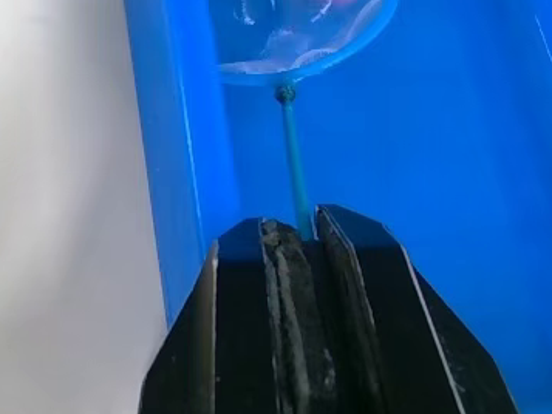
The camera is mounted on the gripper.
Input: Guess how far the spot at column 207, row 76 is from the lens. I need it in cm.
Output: I'd say 11.5 centimetres.
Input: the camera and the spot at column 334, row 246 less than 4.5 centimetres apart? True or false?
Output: false
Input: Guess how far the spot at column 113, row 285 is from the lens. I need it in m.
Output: 0.186 metres, roughly.
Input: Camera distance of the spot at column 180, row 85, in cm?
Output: 11.2 centimetres, roughly.
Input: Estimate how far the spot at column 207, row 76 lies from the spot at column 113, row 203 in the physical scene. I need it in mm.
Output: roughly 91 millimetres
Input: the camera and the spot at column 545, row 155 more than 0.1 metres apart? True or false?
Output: true
